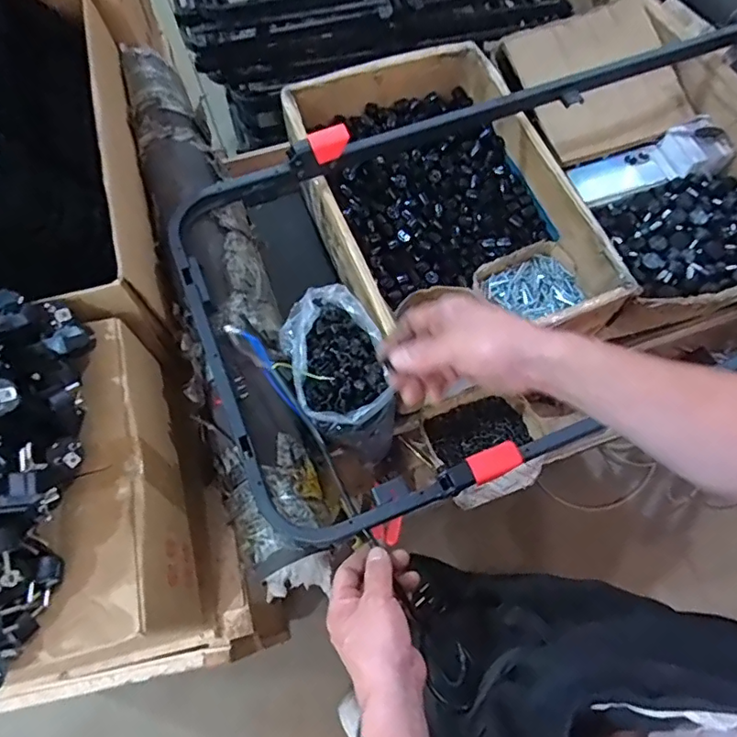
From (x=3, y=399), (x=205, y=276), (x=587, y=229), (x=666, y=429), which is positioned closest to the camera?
(x=666, y=429)

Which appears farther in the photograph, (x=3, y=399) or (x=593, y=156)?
(x=593, y=156)

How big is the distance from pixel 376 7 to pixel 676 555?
159.5 cm

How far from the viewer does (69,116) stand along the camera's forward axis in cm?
72.8

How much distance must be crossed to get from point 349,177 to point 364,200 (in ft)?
0.16

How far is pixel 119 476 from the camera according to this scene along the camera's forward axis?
1.865 ft

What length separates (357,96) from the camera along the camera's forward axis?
93.5 centimetres

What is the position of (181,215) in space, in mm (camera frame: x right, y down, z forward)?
(-246, -201, 724)

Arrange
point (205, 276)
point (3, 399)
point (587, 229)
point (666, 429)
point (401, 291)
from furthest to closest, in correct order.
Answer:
point (401, 291) → point (587, 229) → point (205, 276) → point (3, 399) → point (666, 429)

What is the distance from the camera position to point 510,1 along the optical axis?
199.1cm

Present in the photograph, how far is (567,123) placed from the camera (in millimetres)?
943

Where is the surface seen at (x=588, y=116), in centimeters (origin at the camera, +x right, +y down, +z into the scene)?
(37.7, -43.2, 94.2)

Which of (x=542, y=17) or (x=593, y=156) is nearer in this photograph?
(x=593, y=156)

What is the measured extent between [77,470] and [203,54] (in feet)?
4.03

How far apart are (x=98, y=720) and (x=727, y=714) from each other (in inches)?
56.02

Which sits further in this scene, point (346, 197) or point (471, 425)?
point (346, 197)

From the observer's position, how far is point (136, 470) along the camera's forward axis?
22.25 inches

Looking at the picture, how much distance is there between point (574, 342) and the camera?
0.45 metres

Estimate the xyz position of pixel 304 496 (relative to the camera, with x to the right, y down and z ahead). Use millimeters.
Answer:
(-73, 146, 628)

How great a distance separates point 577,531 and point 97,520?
4.146ft

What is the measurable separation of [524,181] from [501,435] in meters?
0.43

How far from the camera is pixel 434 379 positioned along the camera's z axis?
527 mm

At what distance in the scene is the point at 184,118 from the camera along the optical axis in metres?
0.86
